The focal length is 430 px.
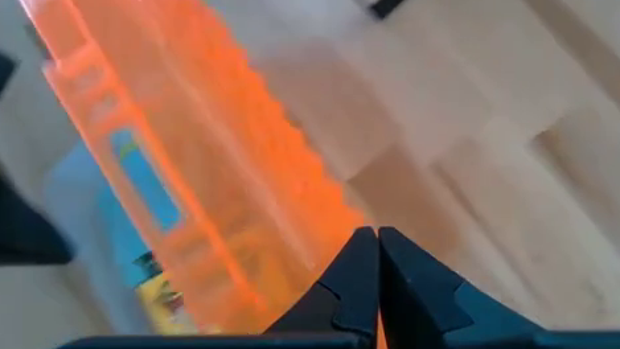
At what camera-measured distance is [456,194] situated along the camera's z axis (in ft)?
0.747

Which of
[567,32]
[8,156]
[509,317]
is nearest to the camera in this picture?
[509,317]

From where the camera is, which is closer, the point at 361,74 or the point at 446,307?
the point at 446,307

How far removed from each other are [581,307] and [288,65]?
20.7cm

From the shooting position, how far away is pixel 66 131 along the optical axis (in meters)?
0.326

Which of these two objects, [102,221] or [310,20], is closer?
[310,20]

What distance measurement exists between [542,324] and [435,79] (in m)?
0.142

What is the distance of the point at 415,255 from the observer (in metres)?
0.086

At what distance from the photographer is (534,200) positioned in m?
0.213

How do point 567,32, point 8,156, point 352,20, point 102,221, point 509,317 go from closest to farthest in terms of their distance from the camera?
point 509,317, point 567,32, point 352,20, point 102,221, point 8,156

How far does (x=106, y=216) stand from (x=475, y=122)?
0.252m

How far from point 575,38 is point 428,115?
0.260 feet

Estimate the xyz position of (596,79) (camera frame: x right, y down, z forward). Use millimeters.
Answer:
(140, -46, 198)

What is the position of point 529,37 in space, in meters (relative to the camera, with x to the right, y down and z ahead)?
(0.110, -0.069, 0.206)

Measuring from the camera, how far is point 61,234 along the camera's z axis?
271 mm

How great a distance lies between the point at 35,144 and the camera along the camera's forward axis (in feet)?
1.118

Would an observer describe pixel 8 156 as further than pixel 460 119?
Yes

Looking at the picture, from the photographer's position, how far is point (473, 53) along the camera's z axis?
0.216 m

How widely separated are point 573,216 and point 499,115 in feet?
0.207

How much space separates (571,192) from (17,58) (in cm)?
39.5

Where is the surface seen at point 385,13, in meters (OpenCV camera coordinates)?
(0.041, -0.088, 0.231)

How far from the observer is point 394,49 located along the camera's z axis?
0.231 m

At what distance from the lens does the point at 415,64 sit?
0.228 meters
